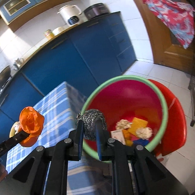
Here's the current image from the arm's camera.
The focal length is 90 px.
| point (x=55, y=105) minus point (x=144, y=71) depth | -683 mm |
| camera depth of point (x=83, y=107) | 290 mm |
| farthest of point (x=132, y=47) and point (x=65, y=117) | point (x=132, y=47) |
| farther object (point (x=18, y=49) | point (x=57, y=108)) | point (x=18, y=49) |
